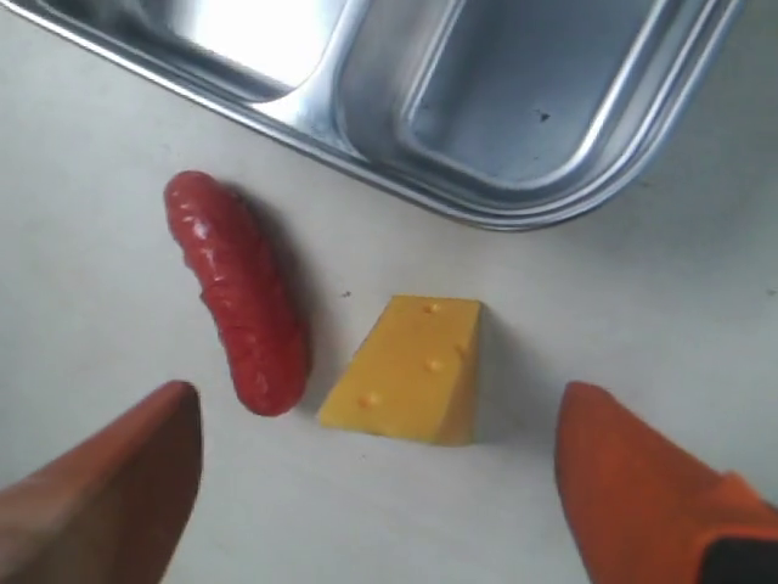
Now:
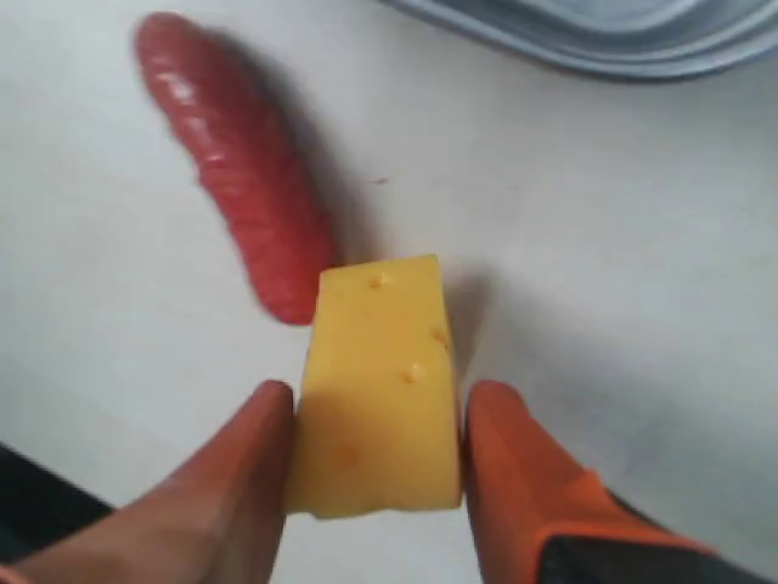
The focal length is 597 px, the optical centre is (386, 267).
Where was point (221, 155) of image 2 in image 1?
[223, 276]
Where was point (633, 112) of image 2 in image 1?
[531, 246]
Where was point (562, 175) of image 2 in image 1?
[484, 291]
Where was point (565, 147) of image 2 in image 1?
[485, 271]
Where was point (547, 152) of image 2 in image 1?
[472, 274]
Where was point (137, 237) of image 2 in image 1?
[146, 344]
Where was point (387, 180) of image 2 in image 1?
[350, 293]
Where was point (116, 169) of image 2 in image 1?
[134, 288]
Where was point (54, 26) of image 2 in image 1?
[96, 178]
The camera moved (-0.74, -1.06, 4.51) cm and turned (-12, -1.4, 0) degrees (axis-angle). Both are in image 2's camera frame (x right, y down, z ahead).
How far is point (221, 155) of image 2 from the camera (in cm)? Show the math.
Same point in image 1: (223, 276)
Lens distortion: small
Corrected for the turn = (223, 276) rotated by (12, 1.4, 0) degrees = (236, 150)
Disparity in x = 236 − 221 = 15 px
Pixels from centre = 236 − 386 = -150 px
Depth = (focal length × move right − pixels from centre × move ahead) ÷ disparity = (597 × (-0.74) − (-150) × 4.51) ÷ 15 = (-441.78 − (-676.5)) ÷ 15 = 234.72 ÷ 15 = 15.6 cm
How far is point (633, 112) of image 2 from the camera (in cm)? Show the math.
Same point in image 1: (531, 246)
Lens distortion: small
Corrected for the turn = (531, 246) rotated by (12, 1.4, 0) degrees = (551, 117)
Disparity in x = 551 − 633 = -82 px
Pixels from centre = 551 − 386 = 165 px
Depth = (focal length × move right − pixels from centre × move ahead) ÷ disparity = (597 × (-0.74) − 165 × 4.51) ÷ (-82) = (-441.78 − 744.15) ÷ (-82) = -1185.93 ÷ (-82) = 14.5 cm
